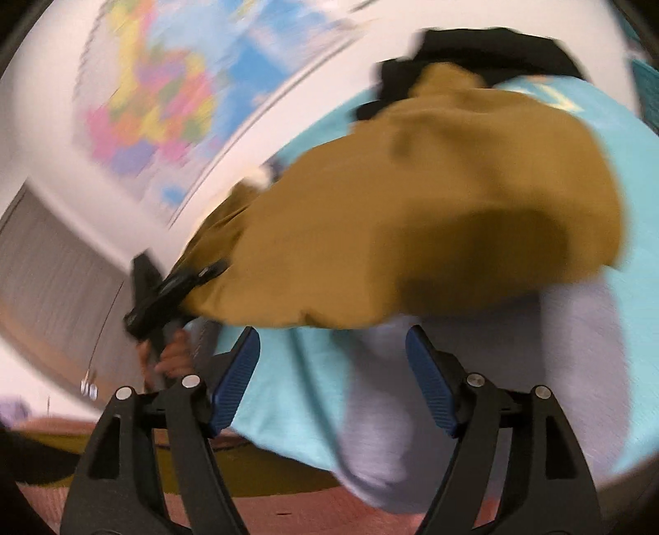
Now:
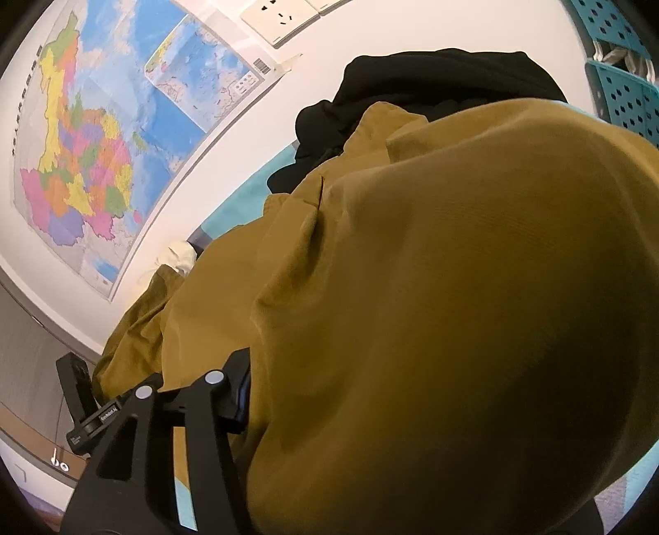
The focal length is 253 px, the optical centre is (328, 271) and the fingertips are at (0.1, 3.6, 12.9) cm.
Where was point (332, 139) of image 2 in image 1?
[404, 86]
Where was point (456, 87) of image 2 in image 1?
[500, 58]
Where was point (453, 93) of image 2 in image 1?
[497, 62]
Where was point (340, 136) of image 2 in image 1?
[412, 84]
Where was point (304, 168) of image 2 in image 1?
[380, 105]
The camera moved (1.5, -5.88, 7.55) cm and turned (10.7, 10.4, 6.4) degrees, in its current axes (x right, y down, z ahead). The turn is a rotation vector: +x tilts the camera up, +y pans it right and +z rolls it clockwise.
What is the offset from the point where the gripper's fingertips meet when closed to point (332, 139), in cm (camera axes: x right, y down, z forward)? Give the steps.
Same point in image 1: (404, 86)
Lens distortion: too large to triangulate
Estimated depth ≈ 24.0 cm
Right of the camera ≈ 0.3 cm
Down from the camera ≈ -13.9 cm
Offset = (right, down, depth) - fingertips = (0.3, -13.9, 24.0) - (0.1, 3.6, 12.9) = (0.2, -17.5, 11.1) cm
Would closing now pinch that exact spot? no
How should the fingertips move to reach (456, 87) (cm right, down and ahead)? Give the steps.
Same point in image 1: (500, 58)
Lens distortion: too large to triangulate
Estimated depth ≈ 16.3 cm
Right of the camera ≈ 11.7 cm
Down from the camera ≈ -17.0 cm
Offset = (right, down, depth) - fingertips = (11.7, -17.0, 16.3) - (0.1, 3.6, 12.9) = (11.6, -20.6, 3.4) cm
Would closing now pinch that exact spot? no
